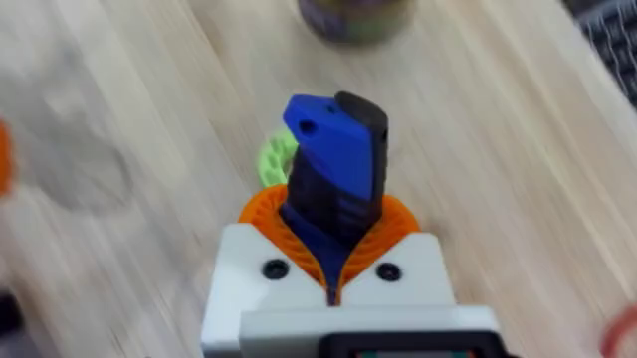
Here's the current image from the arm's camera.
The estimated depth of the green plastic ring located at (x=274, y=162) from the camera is 40.1 cm.
